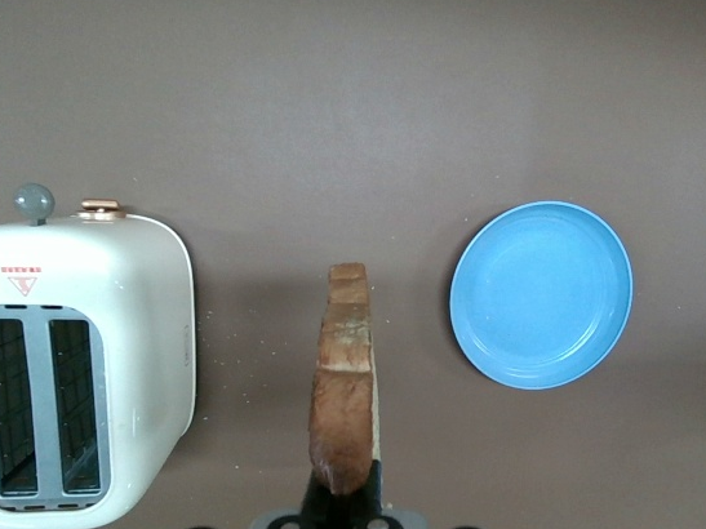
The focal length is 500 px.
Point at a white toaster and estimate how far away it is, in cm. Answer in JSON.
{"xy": [71, 369], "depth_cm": 35.6}
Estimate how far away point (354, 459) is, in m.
0.128
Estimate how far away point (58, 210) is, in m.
0.467
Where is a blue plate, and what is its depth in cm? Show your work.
Position in the image: (542, 296)
Endpoints: (541, 201), (541, 389)
Size in pixels = 389 − 201 = 188 px
Real size ≈ 19.9 cm
Distance = focal length × real size / size in pixels = 500 × 19.9 / 188 = 52.9 cm
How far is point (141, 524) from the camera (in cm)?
53.7
